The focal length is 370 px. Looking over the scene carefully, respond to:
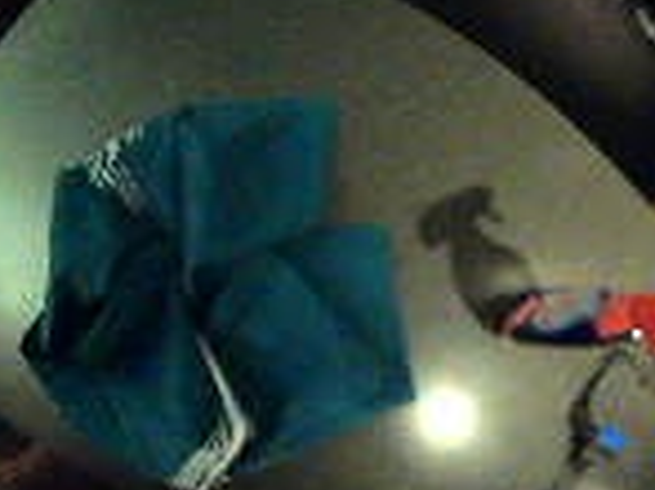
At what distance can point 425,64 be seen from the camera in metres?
0.409

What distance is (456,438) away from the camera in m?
0.329

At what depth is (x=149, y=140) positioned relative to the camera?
1.078 ft

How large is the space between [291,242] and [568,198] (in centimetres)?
34.2

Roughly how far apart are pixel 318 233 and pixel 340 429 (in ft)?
0.601

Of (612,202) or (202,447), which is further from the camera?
(612,202)

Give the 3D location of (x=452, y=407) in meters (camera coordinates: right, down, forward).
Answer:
(0.126, 0.167, 0.335)

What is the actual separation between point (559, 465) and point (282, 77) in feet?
1.862

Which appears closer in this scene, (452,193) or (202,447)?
(202,447)

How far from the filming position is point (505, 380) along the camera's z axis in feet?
1.134

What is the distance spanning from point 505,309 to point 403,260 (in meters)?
0.129

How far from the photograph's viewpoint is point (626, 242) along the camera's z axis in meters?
0.398

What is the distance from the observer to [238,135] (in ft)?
1.128

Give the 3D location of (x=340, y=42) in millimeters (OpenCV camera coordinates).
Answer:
(1, -241, 401)

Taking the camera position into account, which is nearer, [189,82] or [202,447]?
[202,447]

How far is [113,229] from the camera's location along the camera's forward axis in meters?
0.299

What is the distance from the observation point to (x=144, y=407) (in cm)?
26.5

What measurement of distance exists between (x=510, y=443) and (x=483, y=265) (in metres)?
0.210

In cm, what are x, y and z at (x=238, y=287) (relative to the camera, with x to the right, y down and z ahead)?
(-7.8, 3.4, 31.4)

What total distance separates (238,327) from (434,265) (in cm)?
20.0

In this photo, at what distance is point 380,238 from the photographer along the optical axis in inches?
13.96
